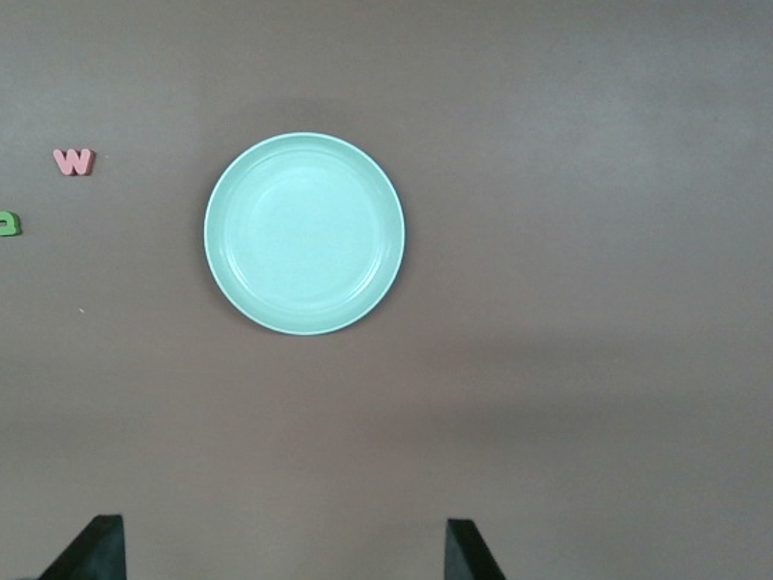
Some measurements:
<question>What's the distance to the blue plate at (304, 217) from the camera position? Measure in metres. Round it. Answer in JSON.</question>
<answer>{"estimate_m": 0.55}</answer>
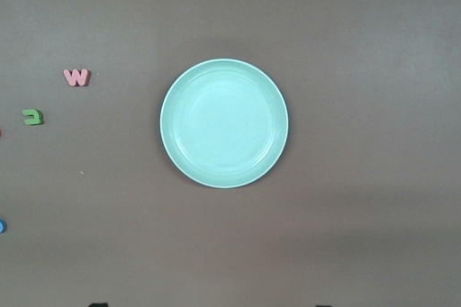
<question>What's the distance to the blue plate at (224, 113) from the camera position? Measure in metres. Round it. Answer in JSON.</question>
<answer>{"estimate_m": 0.55}</answer>
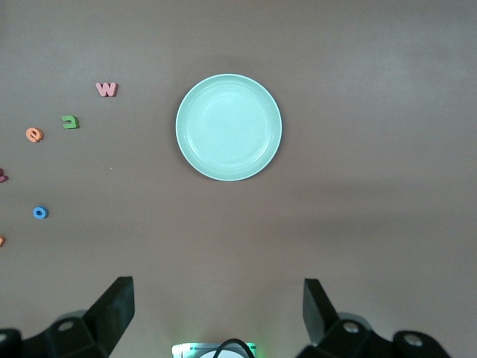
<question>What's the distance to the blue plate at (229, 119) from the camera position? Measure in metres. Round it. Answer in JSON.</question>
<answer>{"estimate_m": 0.55}</answer>
